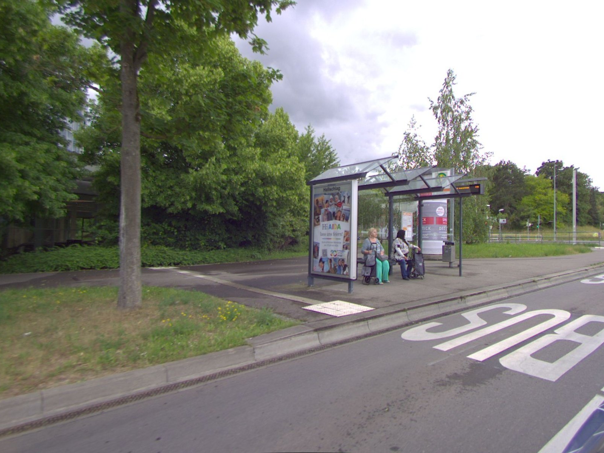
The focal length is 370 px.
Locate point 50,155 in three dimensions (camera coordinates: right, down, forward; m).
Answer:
(-7.58, -2.07, 11.42)

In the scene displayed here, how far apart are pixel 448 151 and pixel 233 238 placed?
12.3 meters

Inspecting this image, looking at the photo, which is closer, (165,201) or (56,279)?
(56,279)

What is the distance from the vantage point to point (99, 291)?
7799 mm

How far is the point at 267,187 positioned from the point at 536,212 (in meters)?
79.5

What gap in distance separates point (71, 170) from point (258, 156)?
22.7 ft

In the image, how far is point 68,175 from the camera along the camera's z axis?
520 inches

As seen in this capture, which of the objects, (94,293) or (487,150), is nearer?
(94,293)

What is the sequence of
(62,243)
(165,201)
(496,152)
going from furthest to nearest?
(496,152), (165,201), (62,243)

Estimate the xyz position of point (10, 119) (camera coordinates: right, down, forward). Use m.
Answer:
(-8.61, -3.05, 11.18)

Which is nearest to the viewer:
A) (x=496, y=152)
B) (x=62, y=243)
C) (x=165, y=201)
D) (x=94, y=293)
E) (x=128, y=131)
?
(x=128, y=131)

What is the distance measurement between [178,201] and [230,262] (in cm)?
319

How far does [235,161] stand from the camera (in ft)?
52.5

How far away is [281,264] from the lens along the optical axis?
13.9 meters

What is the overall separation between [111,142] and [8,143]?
4732 millimetres

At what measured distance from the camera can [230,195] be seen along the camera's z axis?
51.6ft

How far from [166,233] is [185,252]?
1.14 m

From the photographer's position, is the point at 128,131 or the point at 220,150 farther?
the point at 220,150

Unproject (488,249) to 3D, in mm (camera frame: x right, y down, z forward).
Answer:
(11021, 1312, 21969)

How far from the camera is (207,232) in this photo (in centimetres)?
1650

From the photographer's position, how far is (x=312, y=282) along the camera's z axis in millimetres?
8698

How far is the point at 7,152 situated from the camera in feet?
31.2

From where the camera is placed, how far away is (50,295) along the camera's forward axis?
717cm
